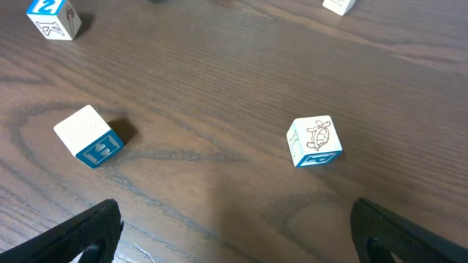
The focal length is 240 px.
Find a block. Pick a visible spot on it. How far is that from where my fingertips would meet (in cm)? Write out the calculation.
Where the fingertips would meet: pixel (231, 217), depth ≈ 9.5 cm
Block: pixel (93, 142), depth ≈ 16.7 cm
Forward = object depth - fingertip depth = 16.7 - 9.5 = 7.2 cm
Right of the fingertips ≈ -9.8 cm
Down from the fingertips ≈ -2.6 cm
Total distance = √(forward² + right² + down²) = √(7.2² + (-9.8)² + (-2.6)²) = 12.4 cm
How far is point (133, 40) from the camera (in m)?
0.253
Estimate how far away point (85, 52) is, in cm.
24.3
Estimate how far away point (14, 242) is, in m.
0.162
